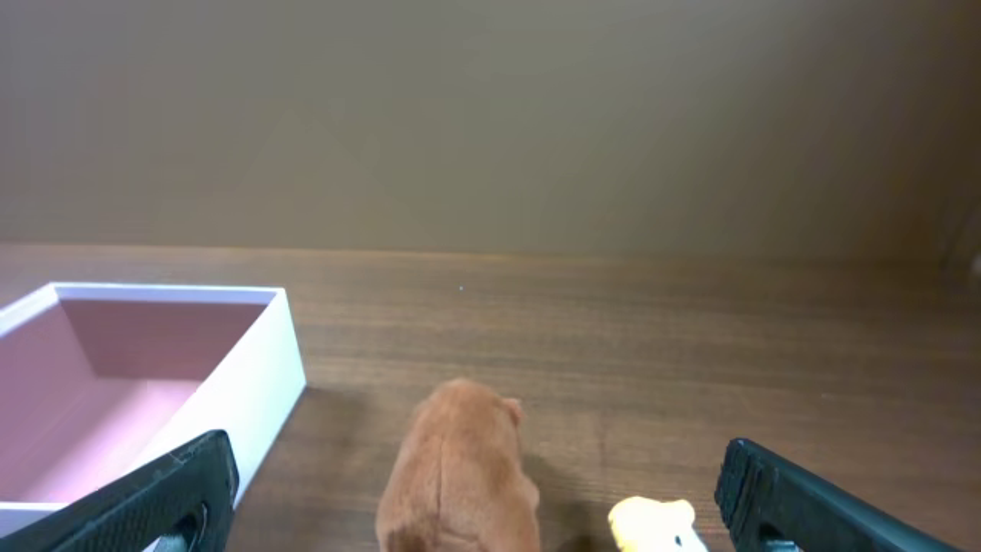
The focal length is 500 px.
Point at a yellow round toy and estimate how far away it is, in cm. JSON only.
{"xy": [652, 523], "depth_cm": 24.3}
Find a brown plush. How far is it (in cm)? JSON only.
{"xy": [457, 505], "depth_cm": 22.1}
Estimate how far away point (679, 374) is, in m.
0.42
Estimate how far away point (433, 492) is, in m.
0.22
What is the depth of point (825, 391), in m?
0.40
